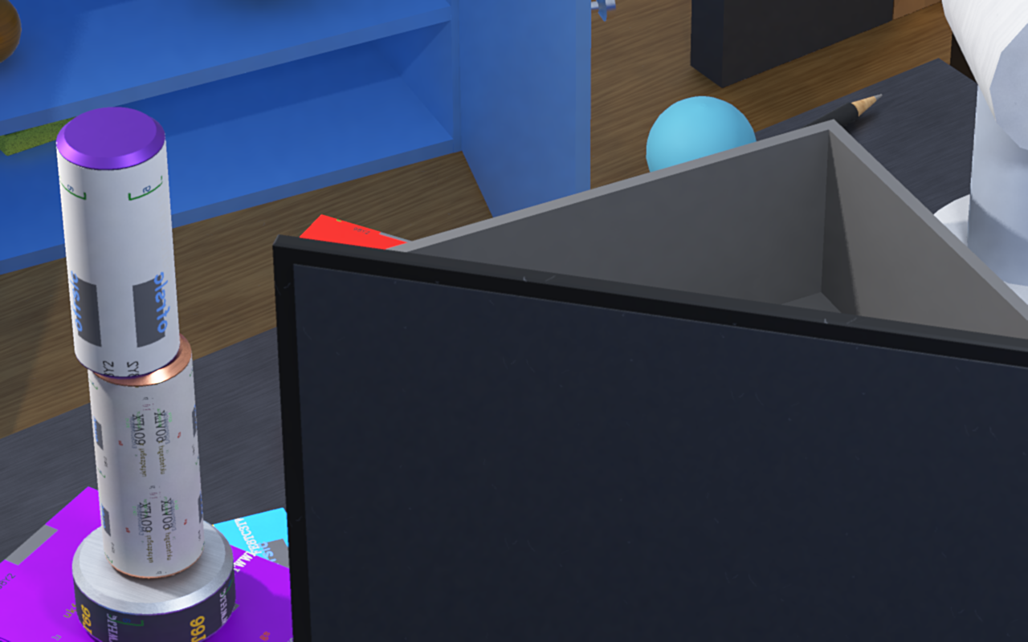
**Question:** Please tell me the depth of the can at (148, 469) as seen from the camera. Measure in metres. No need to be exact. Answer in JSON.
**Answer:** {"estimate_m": 2.0}

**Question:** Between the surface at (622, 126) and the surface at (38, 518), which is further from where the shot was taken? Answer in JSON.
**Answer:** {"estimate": "surface at (622, 126)"}

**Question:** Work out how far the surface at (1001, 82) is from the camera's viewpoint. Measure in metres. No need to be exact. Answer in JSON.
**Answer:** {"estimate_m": 2.2}

